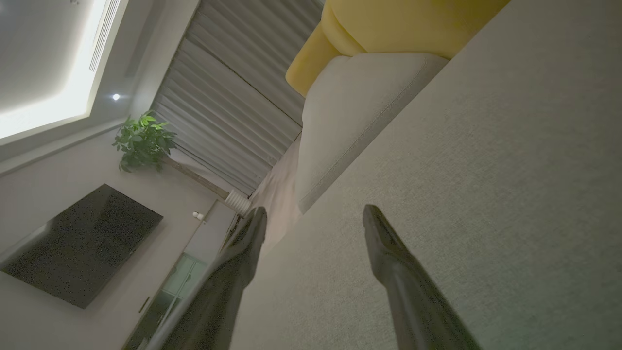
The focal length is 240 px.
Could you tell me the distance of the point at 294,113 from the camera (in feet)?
12.35

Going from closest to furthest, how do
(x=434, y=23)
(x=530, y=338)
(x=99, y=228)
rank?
(x=530, y=338) < (x=434, y=23) < (x=99, y=228)

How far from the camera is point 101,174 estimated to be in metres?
2.77

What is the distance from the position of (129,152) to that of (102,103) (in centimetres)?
80.3

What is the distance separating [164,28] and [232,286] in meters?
4.38

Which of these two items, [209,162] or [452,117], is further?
[209,162]

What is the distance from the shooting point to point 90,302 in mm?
1844

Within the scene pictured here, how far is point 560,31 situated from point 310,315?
38.6 centimetres

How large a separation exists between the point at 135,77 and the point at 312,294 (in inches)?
176.20

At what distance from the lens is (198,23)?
3.22 metres

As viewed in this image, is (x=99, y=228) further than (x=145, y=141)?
No

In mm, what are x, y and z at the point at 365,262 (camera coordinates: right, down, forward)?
(56, 71, 247)

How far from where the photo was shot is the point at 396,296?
0.242 feet

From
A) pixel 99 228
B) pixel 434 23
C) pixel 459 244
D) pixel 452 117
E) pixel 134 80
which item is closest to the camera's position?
pixel 459 244

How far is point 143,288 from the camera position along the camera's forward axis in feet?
7.43

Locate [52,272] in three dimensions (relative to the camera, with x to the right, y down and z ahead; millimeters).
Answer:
(-2051, 625, 1796)

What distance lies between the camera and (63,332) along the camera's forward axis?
5.460ft

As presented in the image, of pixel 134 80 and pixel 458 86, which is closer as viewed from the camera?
pixel 458 86

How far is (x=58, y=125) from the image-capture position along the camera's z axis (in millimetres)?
2465

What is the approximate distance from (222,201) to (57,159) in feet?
6.01

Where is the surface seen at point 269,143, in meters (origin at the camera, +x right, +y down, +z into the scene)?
(-0.700, -0.845, 3.999)

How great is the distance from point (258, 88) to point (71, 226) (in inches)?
109.50

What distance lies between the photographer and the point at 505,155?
189 mm
